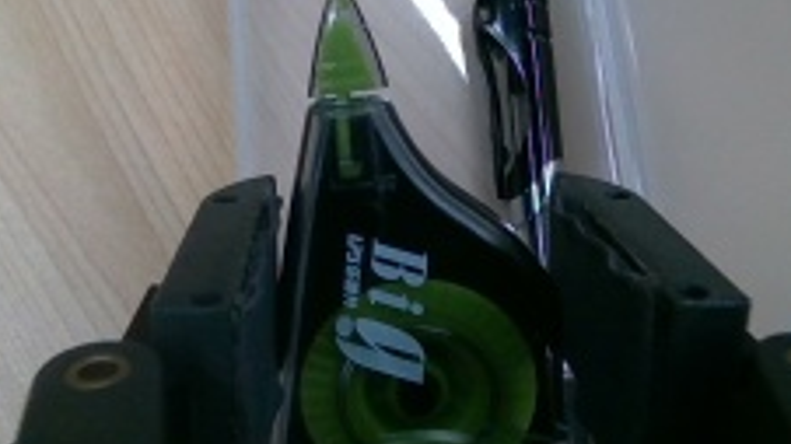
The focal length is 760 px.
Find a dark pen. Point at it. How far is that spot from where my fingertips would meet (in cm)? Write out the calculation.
Where the fingertips would meet: at (412, 225), depth ≈ 11.2 cm
Dark pen: at (519, 85), depth ≈ 16.1 cm
Forward = object depth − fingertip depth = 16.1 − 11.2 = 4.9 cm
Right of the fingertips ≈ 2.7 cm
Down from the fingertips ≈ -2.7 cm
Straight-line distance = √(forward² + right² + down²) = √(4.9² + 2.7² + (-2.7)²) = 6.2 cm
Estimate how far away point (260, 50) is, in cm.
16.4
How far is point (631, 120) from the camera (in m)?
0.17
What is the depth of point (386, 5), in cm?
16.8
